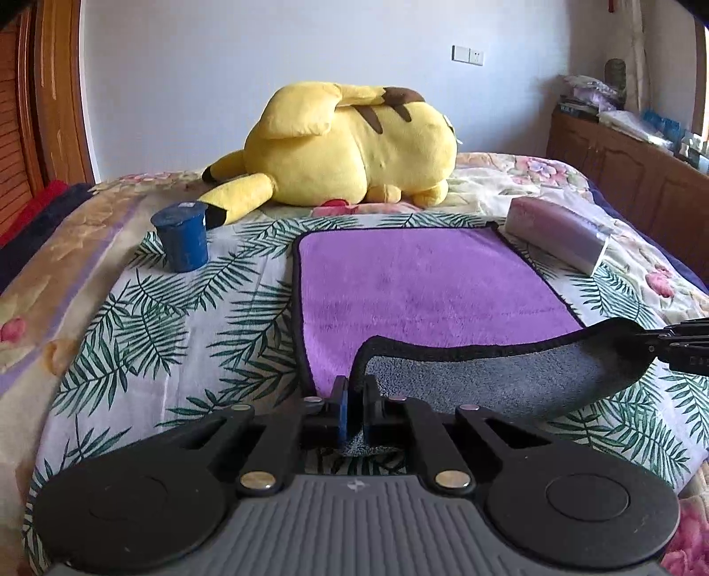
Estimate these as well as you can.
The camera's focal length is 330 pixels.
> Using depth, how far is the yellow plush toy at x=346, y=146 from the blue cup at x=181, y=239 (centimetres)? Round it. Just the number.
31
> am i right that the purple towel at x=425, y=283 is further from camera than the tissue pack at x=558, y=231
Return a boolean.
false
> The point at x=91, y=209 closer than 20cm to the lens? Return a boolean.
false
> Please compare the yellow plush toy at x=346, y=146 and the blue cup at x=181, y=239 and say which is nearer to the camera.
blue cup
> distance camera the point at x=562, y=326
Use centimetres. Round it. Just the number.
28
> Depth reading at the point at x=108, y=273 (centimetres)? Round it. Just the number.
35
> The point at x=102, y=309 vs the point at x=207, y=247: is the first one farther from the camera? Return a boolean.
false
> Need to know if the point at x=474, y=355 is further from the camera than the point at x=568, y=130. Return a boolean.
false
